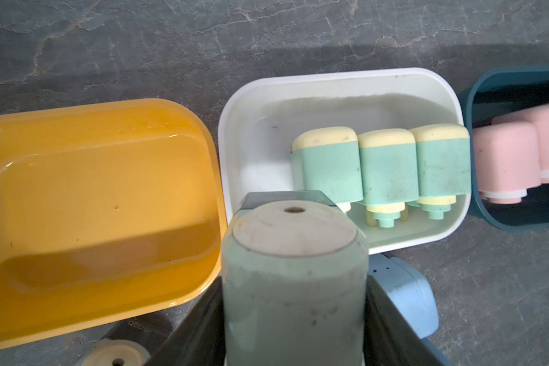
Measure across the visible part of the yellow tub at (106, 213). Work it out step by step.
Real span ≈ 16.8 cm
Opposite edges: (84, 106), (109, 322)
Span in pixels = √((109 - 84)² + (322 - 106)²) = 217 px
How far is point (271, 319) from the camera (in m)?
0.06
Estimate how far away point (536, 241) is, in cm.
30.3
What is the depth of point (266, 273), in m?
0.06
